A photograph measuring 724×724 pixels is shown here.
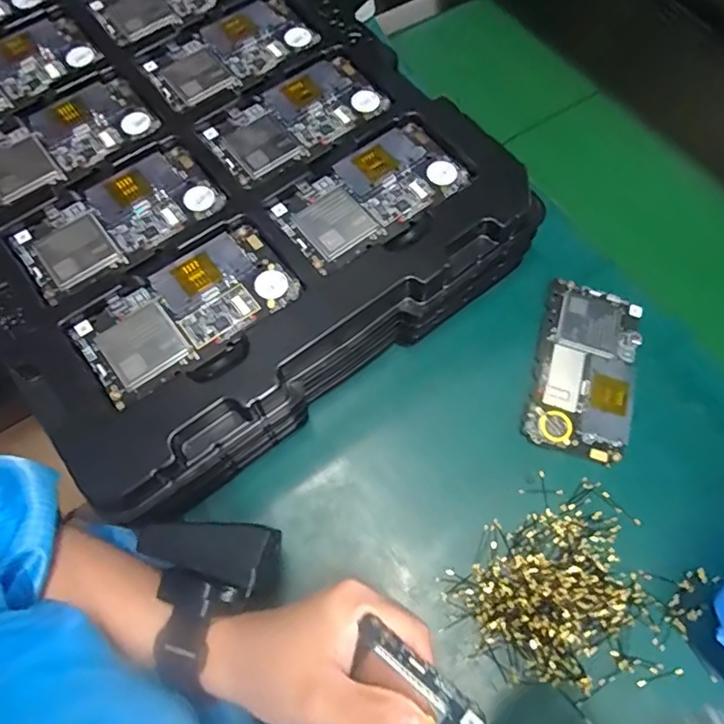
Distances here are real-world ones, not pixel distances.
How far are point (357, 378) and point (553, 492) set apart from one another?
0.480 ft

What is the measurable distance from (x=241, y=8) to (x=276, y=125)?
4.76 inches

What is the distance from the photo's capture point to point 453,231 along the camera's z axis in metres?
0.334

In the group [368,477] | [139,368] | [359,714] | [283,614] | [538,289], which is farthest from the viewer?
[538,289]

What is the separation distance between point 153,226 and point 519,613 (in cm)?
32.5

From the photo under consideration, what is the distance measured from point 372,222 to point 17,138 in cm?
25.5

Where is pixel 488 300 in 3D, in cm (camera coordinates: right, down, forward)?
(9.2, -4.5, 39.0)

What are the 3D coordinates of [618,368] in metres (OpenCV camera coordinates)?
(0.176, 0.005, 0.367)

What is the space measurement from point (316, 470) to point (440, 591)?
104 millimetres

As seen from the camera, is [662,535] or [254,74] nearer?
[662,535]

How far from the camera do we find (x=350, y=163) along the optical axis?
36.2cm

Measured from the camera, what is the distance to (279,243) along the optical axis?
34.2 cm

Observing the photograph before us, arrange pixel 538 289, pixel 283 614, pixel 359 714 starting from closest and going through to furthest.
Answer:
1. pixel 359 714
2. pixel 283 614
3. pixel 538 289

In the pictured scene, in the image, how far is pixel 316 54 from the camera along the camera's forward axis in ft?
1.307

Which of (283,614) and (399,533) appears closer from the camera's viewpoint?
(283,614)

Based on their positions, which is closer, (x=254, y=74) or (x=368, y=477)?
(x=368, y=477)

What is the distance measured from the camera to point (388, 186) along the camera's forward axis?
1.172ft

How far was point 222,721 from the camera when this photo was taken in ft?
1.061

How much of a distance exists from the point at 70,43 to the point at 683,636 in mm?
578

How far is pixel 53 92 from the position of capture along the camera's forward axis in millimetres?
385

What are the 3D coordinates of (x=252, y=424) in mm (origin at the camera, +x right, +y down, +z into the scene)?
(-63, 36, 305)

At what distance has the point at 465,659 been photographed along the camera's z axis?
0.303m

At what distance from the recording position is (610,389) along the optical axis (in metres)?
0.361
